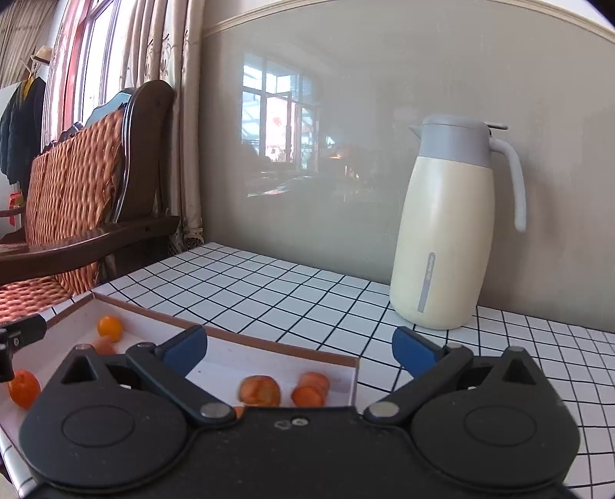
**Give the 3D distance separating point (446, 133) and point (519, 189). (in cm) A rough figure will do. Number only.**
11

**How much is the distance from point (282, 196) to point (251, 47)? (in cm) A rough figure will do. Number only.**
36

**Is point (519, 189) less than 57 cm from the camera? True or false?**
True

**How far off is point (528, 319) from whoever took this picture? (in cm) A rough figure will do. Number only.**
35

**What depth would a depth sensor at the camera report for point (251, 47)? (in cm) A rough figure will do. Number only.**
50

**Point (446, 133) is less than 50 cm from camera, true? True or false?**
True

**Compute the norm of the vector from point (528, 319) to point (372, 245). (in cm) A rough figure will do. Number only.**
31

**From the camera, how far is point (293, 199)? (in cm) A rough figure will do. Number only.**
56

